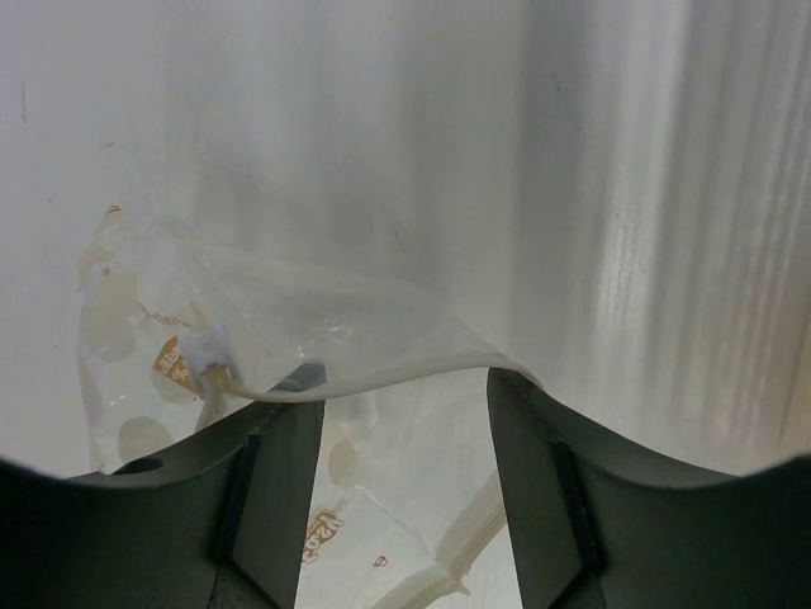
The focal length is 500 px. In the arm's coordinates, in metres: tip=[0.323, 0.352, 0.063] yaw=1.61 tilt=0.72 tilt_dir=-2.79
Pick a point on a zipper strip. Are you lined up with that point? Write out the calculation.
Zipper strip: pixel (380, 372)
Going straight down, the gripper lands at: (438, 337)
Gap right in the image ~ -0.024 m
Gap up in the image ~ -0.015 m
Image right, in the arm's axes = (cos(yaw), sin(yaw)) = (cos(1.61), sin(1.61)) = (-0.039, 0.999)
Image up, in the arm's axes = (-sin(yaw), cos(yaw)) = (-0.999, -0.039)
Move = gap right * image right + gap up * image up = -0.024 * (-0.039, 0.999) + (-0.015) * (-0.999, -0.039) = (0.016, -0.023) m
Goal = tip + move = (0.323, 0.352) + (0.016, -0.023) = (0.339, 0.329) m
Distance to move = sqrt(0.016**2 + (-0.023)**2) = 0.028 m
Lined up (within 0.02 m)? 0.028 >= 0.02, so no
